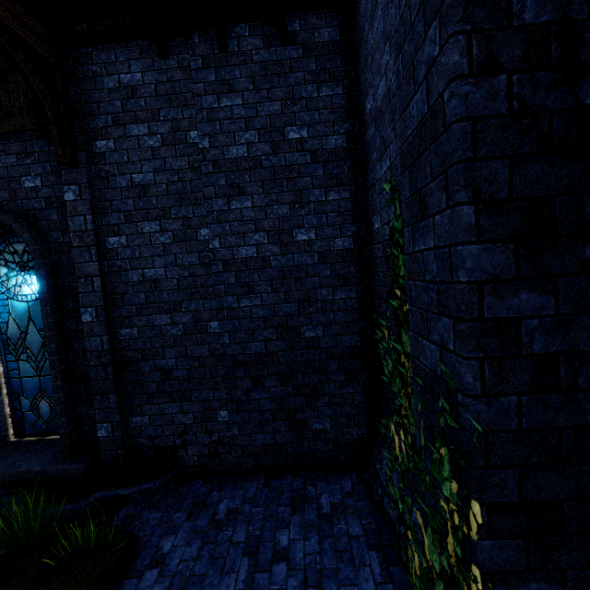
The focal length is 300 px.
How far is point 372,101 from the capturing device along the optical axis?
369 centimetres

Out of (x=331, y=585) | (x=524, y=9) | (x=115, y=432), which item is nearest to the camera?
(x=524, y=9)

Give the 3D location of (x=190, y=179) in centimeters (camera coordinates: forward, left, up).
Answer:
(464, 165, 182)

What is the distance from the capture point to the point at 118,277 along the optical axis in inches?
189

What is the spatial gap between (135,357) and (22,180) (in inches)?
132

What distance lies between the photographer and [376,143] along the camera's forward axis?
368 cm

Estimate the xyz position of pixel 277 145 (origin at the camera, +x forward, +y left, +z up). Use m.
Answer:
(4.56, 0.26, 2.31)

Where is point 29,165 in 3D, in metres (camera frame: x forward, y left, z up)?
(4.70, 4.24, 2.06)

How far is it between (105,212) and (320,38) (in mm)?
4258

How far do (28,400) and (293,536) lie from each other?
208 inches

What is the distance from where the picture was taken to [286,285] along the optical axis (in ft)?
15.5

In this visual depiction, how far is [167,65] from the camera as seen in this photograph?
452 centimetres

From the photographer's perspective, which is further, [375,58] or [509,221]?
[375,58]

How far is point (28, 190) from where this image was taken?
4.73 metres

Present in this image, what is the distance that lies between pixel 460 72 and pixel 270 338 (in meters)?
4.03

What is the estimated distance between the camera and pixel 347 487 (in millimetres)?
4520

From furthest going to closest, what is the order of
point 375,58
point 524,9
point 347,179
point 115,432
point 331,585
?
point 115,432, point 347,179, point 375,58, point 331,585, point 524,9

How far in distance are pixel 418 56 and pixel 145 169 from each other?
432 cm

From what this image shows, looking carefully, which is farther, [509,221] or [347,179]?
[347,179]

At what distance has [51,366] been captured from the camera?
4.65m

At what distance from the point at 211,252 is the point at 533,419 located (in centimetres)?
432

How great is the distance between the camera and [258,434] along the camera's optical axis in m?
4.93

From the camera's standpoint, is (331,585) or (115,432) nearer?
(331,585)
